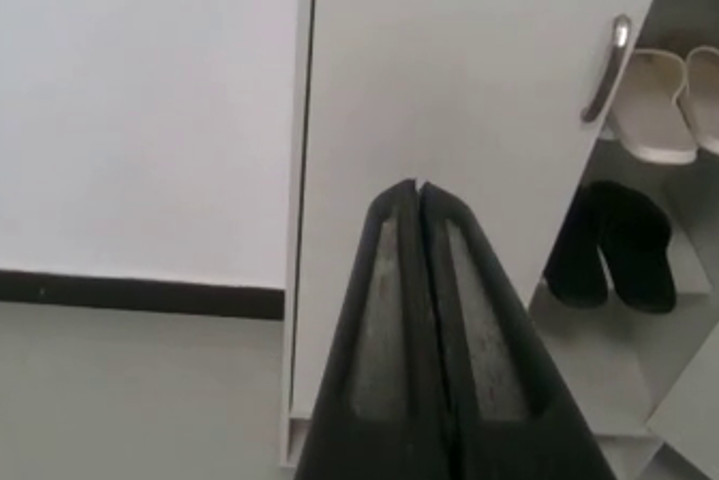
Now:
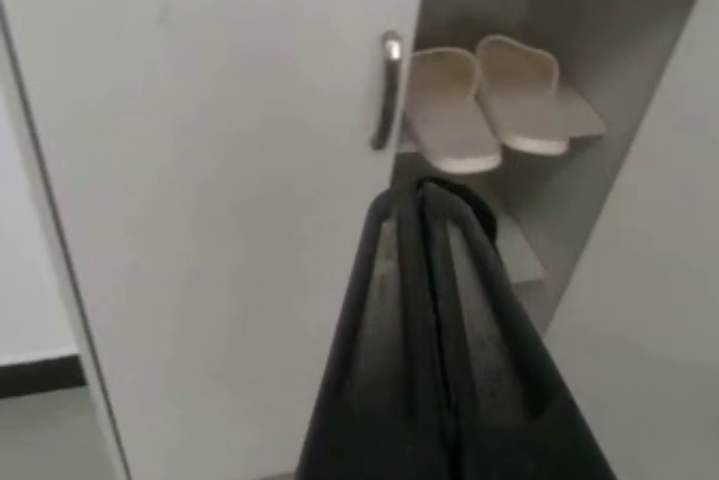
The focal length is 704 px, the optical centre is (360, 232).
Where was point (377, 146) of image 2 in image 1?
[587, 120]
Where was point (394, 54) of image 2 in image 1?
[621, 40]
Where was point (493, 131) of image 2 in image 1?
[691, 132]
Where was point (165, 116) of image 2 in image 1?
[416, 63]
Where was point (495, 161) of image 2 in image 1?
[690, 157]
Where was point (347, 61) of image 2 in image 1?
[579, 38]
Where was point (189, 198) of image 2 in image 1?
[415, 140]
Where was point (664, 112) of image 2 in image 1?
out of view
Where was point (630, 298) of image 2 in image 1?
out of view
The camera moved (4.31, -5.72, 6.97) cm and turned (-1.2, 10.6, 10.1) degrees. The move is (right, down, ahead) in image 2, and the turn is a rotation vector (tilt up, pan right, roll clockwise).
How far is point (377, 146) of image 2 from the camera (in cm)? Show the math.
In image 1: (587, 120)
Lens distortion: small
Without the rotation = (587, 120) rotated by (1.2, -10.6, -10.1) degrees = (428, 84)
Disparity in y = 84 - 146 = -62 px
Pixels from centre = 84 - 232 = -148 px
Depth = (focal length * move down - pixels from centre * move ahead) / disparity = (704 * (-5.72) - (-148) * 6.97) / (-62) = (-4026.88 - (-1031.56)) / (-62) = -2995.32 / (-62) = 48.3 cm
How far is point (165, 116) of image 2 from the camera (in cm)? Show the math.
In image 1: (416, 63)
Lens distortion: small
Without the rotation = (416, 63) rotated by (1.2, -10.6, -10.1) degrees = (254, 50)
Disparity in x = 254 - 165 = 89 px
Pixels from centre = 254 - 360 = -106 px
Depth = (focal length * move right - pixels from centre * move ahead) / disparity = (704 * 4.31 - (-106) * 6.97) / 89 = (3034.24 - (-738.82)) / 89 = 3773.06 / 89 = 42.4 cm
